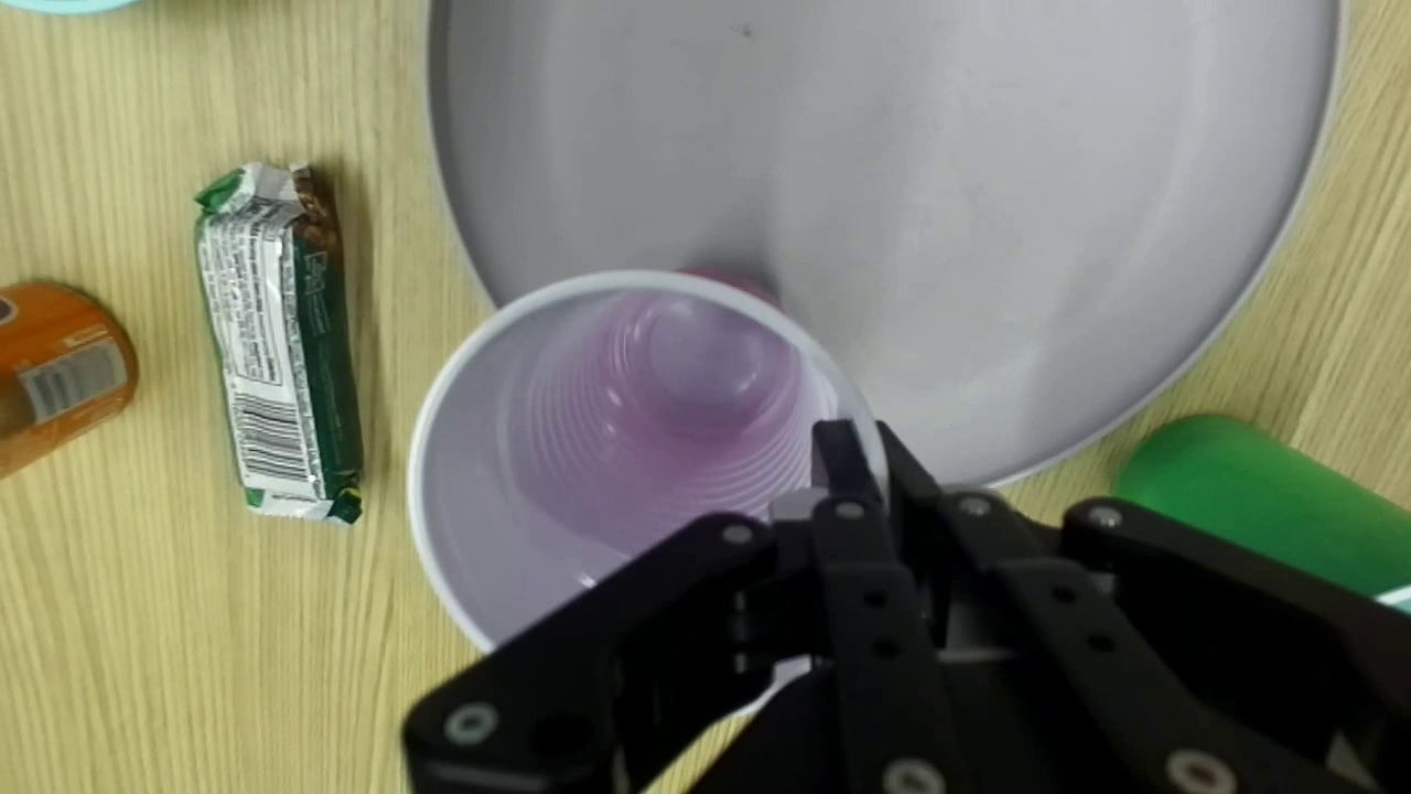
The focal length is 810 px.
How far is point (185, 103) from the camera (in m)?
0.268
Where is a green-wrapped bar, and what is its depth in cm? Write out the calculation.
Location: (282, 341)
Edge pixels: (259, 164), (298, 517)
Size in pixels = sqrt((298 - 259)^2 + (517 - 164)^2) = 355 px
Real size: about 12.6 cm
Depth = focal length * real size / size in pixels = 810 * 12.6 / 355 = 28.7 cm
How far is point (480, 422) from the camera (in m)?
0.176
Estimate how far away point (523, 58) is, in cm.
25.3
